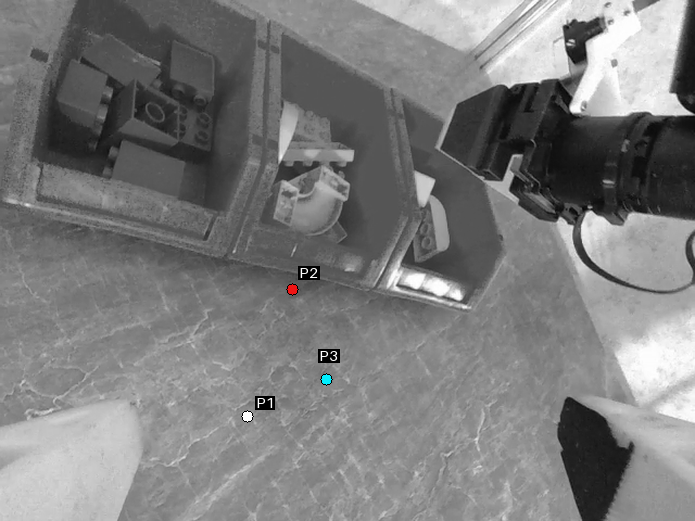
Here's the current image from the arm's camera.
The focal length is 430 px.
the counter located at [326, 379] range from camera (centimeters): 31.6
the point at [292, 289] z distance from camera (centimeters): 33.0
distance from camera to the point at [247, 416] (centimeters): 27.0
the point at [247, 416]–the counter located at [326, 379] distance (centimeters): 6.7
